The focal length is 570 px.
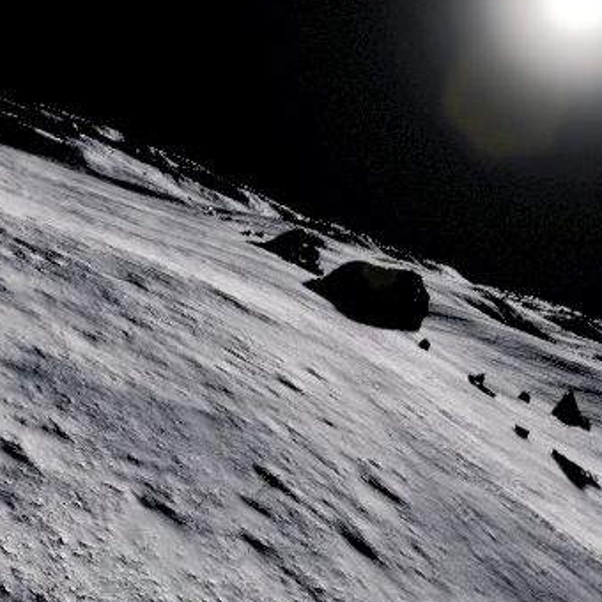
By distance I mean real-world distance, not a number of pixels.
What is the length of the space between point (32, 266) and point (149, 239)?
2673cm

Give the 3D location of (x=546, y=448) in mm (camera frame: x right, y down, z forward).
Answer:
(15592, 9482, 34538)

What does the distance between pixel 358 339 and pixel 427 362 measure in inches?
470

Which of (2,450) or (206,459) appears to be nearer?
(2,450)

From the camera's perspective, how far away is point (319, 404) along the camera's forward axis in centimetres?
1784

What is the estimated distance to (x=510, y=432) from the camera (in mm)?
33157

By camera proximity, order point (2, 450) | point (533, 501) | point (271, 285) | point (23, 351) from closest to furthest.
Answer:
point (2, 450)
point (23, 351)
point (533, 501)
point (271, 285)

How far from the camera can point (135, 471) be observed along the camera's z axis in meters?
9.76

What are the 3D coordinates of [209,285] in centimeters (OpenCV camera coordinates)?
(-490, -66, 3140)

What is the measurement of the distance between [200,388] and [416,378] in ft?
71.6

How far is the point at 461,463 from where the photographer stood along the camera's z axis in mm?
18998

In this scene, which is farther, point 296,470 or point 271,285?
point 271,285

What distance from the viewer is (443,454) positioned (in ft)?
62.4

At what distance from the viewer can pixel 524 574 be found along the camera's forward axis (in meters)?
13.1

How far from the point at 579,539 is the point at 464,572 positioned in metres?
7.83

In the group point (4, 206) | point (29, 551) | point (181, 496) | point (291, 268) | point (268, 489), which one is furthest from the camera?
point (291, 268)

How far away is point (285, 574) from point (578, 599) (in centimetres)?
876

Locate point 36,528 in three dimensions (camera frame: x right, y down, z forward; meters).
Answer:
(-3.41, 2.98, 7.30)

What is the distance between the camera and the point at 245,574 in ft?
27.6

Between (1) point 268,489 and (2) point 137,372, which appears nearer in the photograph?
(1) point 268,489

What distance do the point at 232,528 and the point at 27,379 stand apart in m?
5.00

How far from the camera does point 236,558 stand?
870 centimetres

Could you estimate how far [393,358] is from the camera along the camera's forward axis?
3769cm
